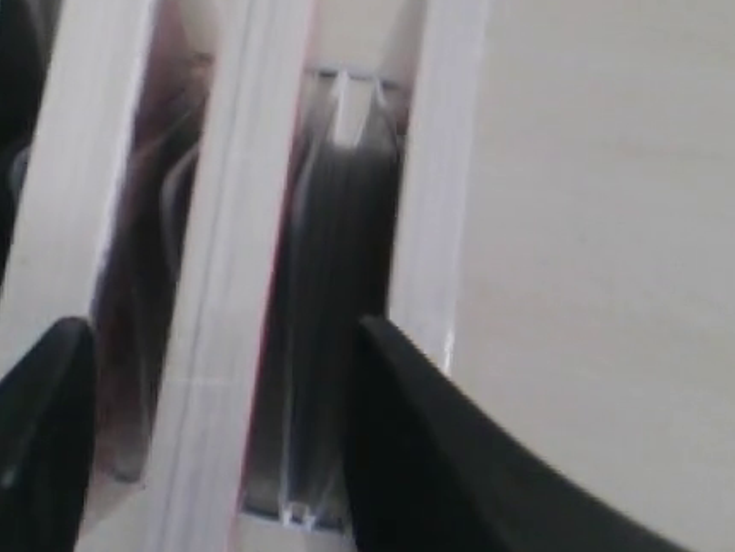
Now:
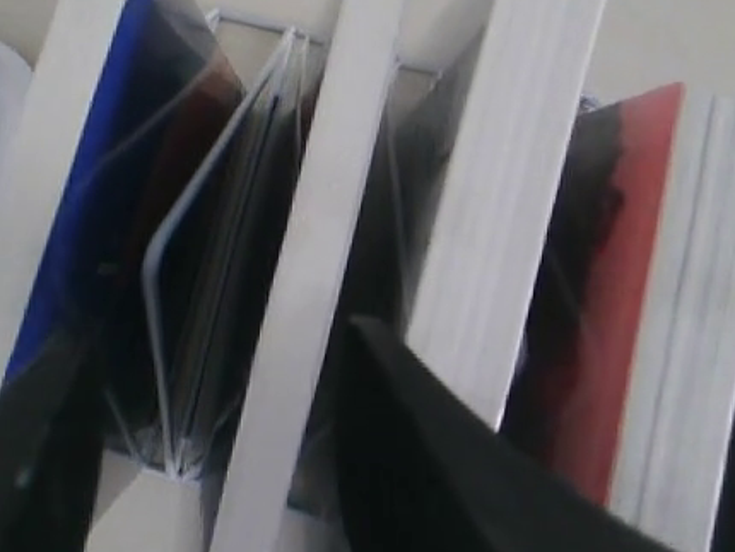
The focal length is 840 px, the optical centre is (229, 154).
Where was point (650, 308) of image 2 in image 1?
[212, 99]
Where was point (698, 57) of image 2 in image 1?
[507, 34]
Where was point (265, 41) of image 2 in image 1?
hidden
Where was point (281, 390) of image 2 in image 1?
out of view
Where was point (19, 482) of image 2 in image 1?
on the gripper
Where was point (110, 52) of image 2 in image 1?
out of view
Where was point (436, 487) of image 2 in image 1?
on the gripper
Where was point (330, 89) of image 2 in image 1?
out of view
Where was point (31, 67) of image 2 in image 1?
out of view
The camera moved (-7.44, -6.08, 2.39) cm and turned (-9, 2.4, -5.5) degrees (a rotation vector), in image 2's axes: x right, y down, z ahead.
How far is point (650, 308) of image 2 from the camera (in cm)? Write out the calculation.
Same point in image 1: (212, 99)
Lens distortion: small
With the camera's turn undone = (212, 99) rotated by (9, -2.4, 5.5) degrees = (188, -39)
Disparity in x = 188 - 650 = -462 px
Pixels from centre = 188 - 229 = -41 px
Depth = (focal length * move right - pixels from centre * move ahead) / disparity = (840 * (-7.44) - (-41) * 2.39) / (-462) = (-6249.6 - (-97.99)) / (-462) = -6151.61 / (-462) = 13.3 cm
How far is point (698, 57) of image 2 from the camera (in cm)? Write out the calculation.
Same point in image 1: (507, 34)
Lens distortion: small
With the camera's turn undone = (507, 34) rotated by (9, -2.4, 5.5) degrees = (494, -76)
Disparity in x = 494 - 698 = -204 px
Pixels from centre = 494 - 229 = 265 px
Depth = (focal length * move right - pixels from centre * move ahead) / disparity = (840 * (-7.44) - 265 * 2.39) / (-204) = (-6249.6 - 633.35) / (-204) = -6882.95 / (-204) = 33.7 cm
